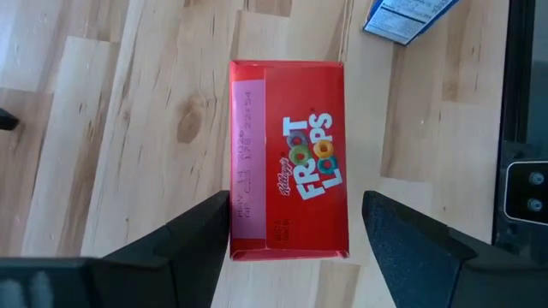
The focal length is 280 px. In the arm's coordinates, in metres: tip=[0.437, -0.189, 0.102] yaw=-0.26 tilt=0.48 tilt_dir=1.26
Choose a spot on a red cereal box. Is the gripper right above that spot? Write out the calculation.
Red cereal box: at (287, 158)
Spot straight below the gripper: (301, 204)
Offset right in the picture ≈ -0.006 m
Offset up in the picture ≈ 0.016 m
Picture right, in the arm's axes = (cos(yaw), sin(yaw)) = (cos(-0.26), sin(-0.26)) = (0.966, -0.257)
Picture up, in the arm's axes = (-sin(yaw), cos(yaw)) = (0.257, 0.966)
Move = offset right × picture right + offset up × picture up = -0.006 × (0.966, -0.257) + 0.016 × (0.257, 0.966) = (-0.002, 0.017) m
Goal = tip + move = (0.437, -0.189) + (-0.002, 0.017) = (0.435, -0.172) m
Length of the move = √((-0.002)² + 0.017²) = 0.017 m
Lined up (within 0.02 m)? 0.017 < 0.02, so yes
